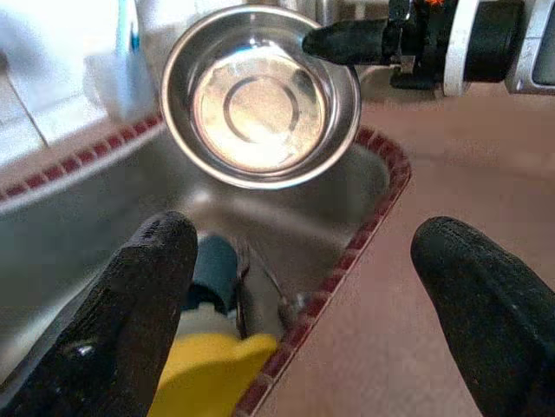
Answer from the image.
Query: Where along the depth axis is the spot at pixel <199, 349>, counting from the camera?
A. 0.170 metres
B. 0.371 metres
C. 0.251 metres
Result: C
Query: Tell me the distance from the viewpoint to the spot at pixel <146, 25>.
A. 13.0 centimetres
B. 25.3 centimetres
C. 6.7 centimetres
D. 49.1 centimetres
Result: D
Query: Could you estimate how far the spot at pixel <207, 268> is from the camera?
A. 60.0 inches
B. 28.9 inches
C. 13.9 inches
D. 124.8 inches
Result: C
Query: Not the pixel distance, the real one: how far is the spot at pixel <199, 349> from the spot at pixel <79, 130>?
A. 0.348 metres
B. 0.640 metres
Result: A
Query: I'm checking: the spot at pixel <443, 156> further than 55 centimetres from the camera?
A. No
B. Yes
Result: A
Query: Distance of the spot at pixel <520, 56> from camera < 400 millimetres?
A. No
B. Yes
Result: B
